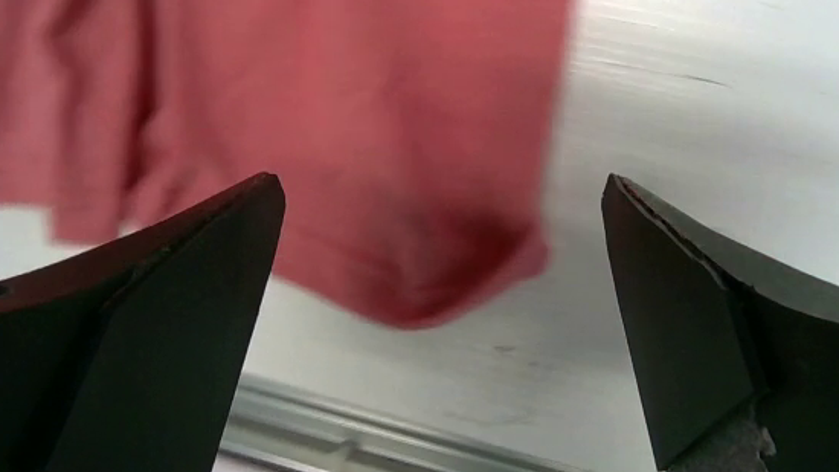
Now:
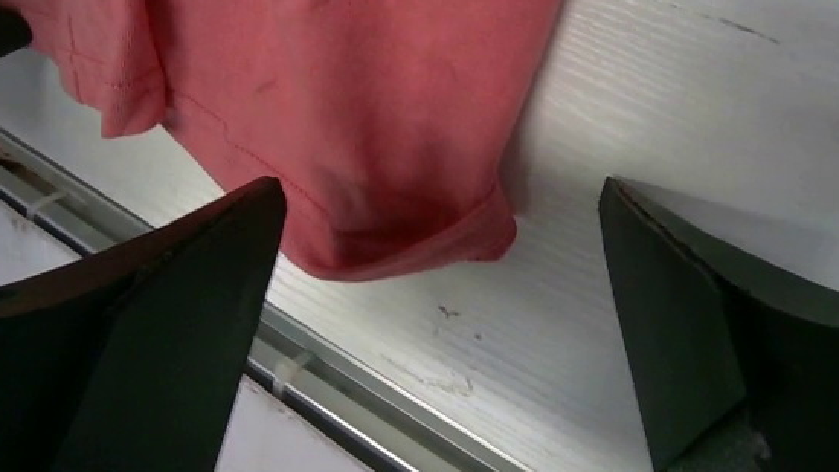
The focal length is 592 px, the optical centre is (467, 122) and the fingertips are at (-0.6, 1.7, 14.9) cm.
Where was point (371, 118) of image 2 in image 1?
[431, 174]
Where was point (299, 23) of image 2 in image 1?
[374, 112]
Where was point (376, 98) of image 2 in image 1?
[433, 155]
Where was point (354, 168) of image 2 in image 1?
[421, 222]
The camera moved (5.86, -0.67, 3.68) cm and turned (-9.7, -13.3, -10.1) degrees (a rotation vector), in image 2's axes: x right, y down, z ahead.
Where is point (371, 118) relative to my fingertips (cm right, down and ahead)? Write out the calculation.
Same point in image 1: (431, 174)
Lens distortion: small
Corrected for the turn = (431, 174) rotated by (9.7, 13.3, 10.1) degrees = (569, 79)
Parallax in x = 569 - 371 = 198 px
Pixels from centre = 569 - 467 = 102 px
Depth = (focal length * move right - pixels from centre * move ahead) / parallax = (592 * 5.86 - 102 * 3.68) / 198 = (3469.12 - 375.36) / 198 = 3093.76 / 198 = 15.6 cm
Right of the camera = (x - centre x) * depth / focal length = (371 - 467) * 15.6 / 592 = -2.5 cm
Down from the camera = (y - centre y) * depth / focal length = (118 - 122) * 15.6 / 592 = -0.1 cm
Offset = (right, down, depth) - fingertips = (-2.5, -0.1, 15.6) - (-0.6, 1.7, 14.9) = (-1.9, -1.8, 0.7) cm
Between the fingers? no
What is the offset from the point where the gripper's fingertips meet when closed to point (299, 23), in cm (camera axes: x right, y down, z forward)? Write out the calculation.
Same point in image 1: (374, 112)
Lens distortion: small
Corrected for the turn = (374, 112) rotated by (9.7, 13.3, 10.1) degrees = (524, 7)
Parallax in x = 524 - 299 = 225 px
Pixels from centre = 524 - 467 = 57 px
Depth = (focal length * move right - pixels from centre * move ahead) / parallax = (592 * 5.86 - 57 * 3.68) / 225 = (3469.12 - 209.76) / 225 = 3259.36 / 225 = 14.5 cm
Right of the camera = (x - centre x) * depth / focal length = (299 - 467) * 14.5 / 592 = -4.1 cm
Down from the camera = (y - centre y) * depth / focal length = (23 - 122) * 14.5 / 592 = -2.4 cm
Offset = (right, down, depth) - fingertips = (-4.1, -2.4, 14.5) - (-0.6, 1.7, 14.9) = (-3.5, -4.1, -0.4) cm
Between the fingers? no
